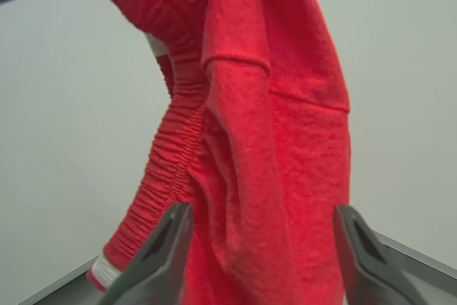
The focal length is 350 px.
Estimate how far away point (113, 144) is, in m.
0.577
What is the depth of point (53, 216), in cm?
54.2
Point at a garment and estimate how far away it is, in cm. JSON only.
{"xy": [256, 142], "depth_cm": 11.6}
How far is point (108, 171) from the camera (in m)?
0.592
